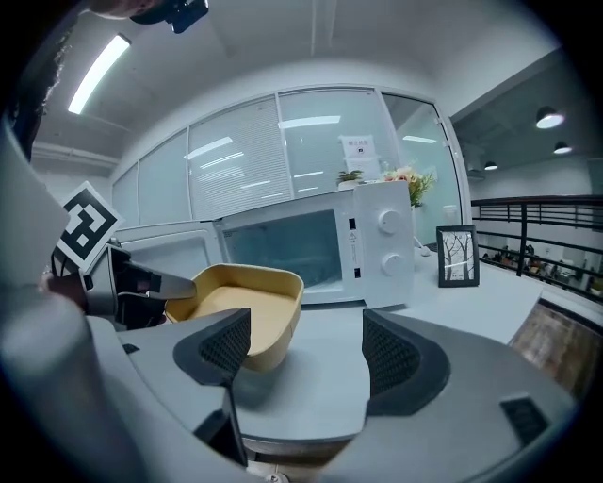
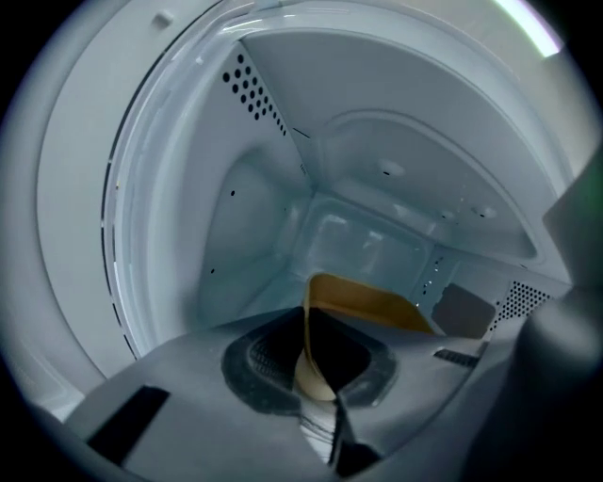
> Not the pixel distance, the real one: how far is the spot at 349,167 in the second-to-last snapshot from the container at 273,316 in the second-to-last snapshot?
About 135.9 centimetres apart.
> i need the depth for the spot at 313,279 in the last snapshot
Close to 14.2 centimetres.
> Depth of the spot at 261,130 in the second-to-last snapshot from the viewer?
116.3 centimetres or so.
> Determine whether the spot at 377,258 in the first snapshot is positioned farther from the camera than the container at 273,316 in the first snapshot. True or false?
true
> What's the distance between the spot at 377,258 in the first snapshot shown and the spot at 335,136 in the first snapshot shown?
roughly 138.2 centimetres
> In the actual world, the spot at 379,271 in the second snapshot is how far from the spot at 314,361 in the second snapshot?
About 22.2 centimetres.
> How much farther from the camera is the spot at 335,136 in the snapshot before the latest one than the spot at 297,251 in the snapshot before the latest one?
The gap is 60.4 centimetres.
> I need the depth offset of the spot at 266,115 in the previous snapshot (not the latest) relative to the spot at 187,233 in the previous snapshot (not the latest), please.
88.8 centimetres more distance.
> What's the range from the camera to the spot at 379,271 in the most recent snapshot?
Approximately 25.6 centimetres.
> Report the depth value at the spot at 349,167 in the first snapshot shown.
The spot at 349,167 in the first snapshot shown sits about 118.2 centimetres away.
